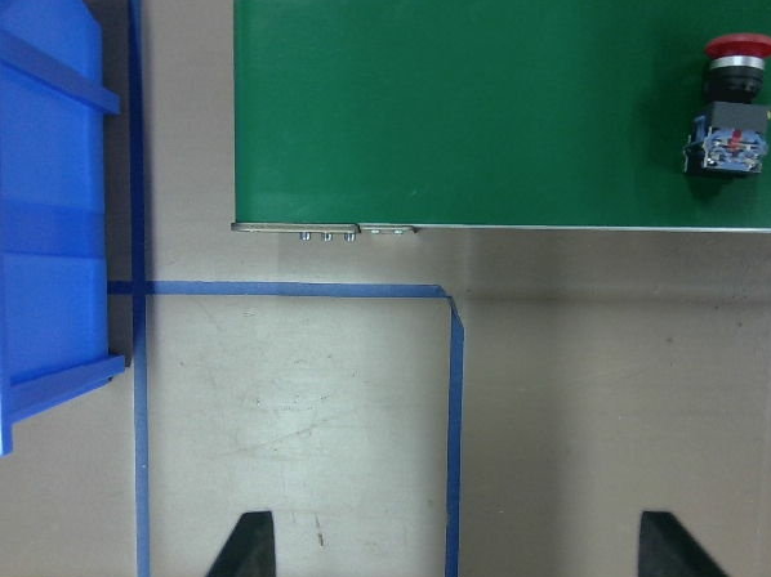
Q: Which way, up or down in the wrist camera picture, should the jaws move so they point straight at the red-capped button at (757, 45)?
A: Up
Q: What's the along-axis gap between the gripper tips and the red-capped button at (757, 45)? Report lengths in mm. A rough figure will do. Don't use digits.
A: Two hundred eight millimetres
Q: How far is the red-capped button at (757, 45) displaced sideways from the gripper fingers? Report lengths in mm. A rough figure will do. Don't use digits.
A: One hundred eighty-three millimetres right
